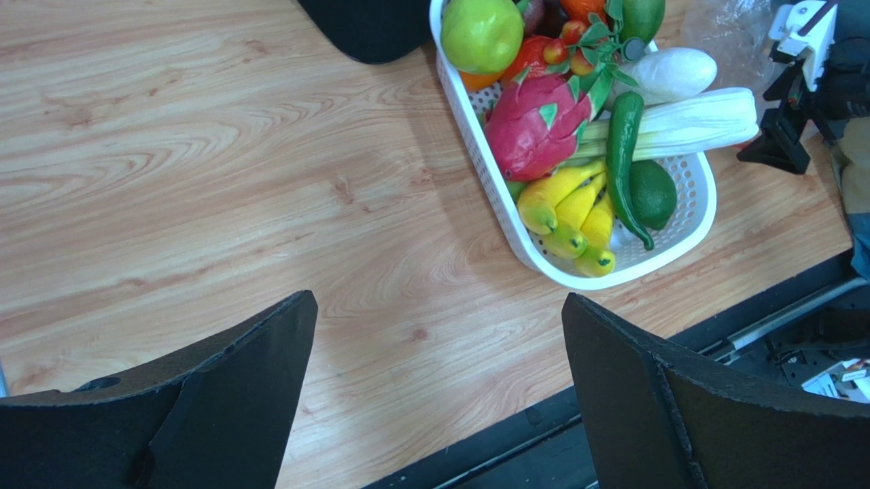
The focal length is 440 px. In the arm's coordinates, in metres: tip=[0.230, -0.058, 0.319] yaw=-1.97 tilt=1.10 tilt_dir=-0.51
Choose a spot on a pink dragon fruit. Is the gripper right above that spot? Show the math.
Pink dragon fruit: pixel (531, 122)
Spot straight below the gripper: (374, 329)
Gap right in the picture ~ 0.125 m
Gap up in the picture ~ 0.184 m
Picture right, in the arm's axes = (cos(yaw), sin(yaw)) = (cos(-1.97), sin(-1.97)) = (-0.389, -0.921)
Picture up, in the arm's axes = (-sin(yaw), cos(yaw)) = (0.921, -0.389)
Move = gap right * picture right + gap up * picture up = 0.125 * (-0.389, -0.921) + 0.184 * (0.921, -0.389) = (0.121, -0.187) m
Goal = tip + move = (0.230, -0.058) + (0.121, -0.187) = (0.351, -0.245) m
Length of the move = sqrt(0.121**2 + (-0.187)**2) = 0.223 m
Lined up (within 0.02 m)? 0.223 >= 0.02, so no
